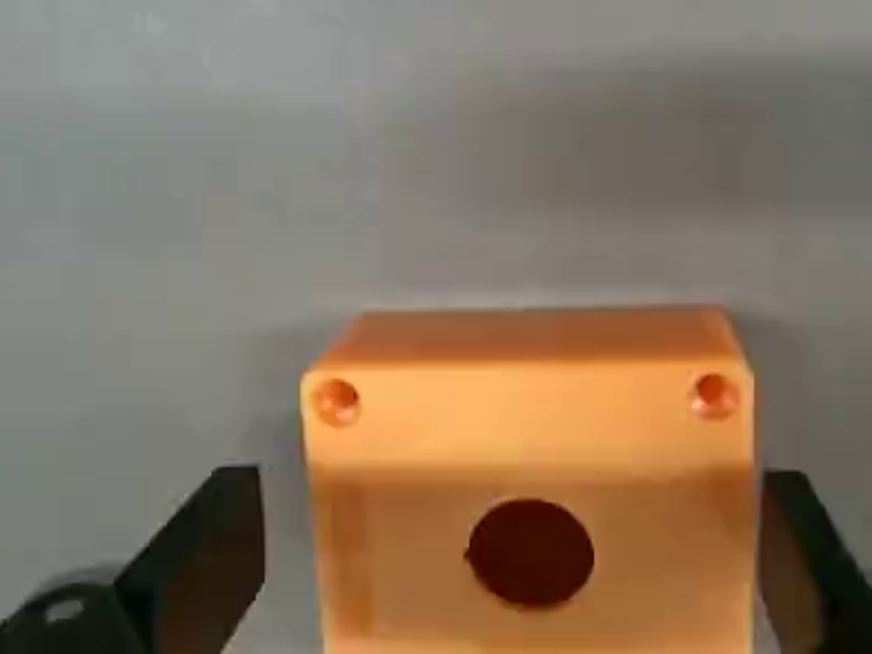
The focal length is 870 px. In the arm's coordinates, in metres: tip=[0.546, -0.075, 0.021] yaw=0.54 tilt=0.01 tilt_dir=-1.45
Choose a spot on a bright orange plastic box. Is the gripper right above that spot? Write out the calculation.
Bright orange plastic box: at (530, 514)
Where the gripper would land: (516, 483)
Gap right in the image ≈ 0.003 m
Gap up in the image ≈ -0.005 m
Image right, in the arm's axes = (cos(yaw), sin(yaw)) = (cos(0.54), sin(0.54)) = (0.858, 0.514)
Image up, in the arm's axes = (-sin(yaw), cos(yaw)) = (-0.514, 0.858)
Move = gap right * image right + gap up * image up = 0.003 * (0.858, 0.514) + (-0.005) * (-0.514, 0.858) = (0.005, -0.003) m
Goal = tip + move = (0.546, -0.075) + (0.005, -0.003) = (0.551, -0.078) m
Distance to move = sqrt(0.005^2 + (-0.003)^2) = 0.006 m
Lined up (within 0.02 m)? 0.006 < 0.02, so yes
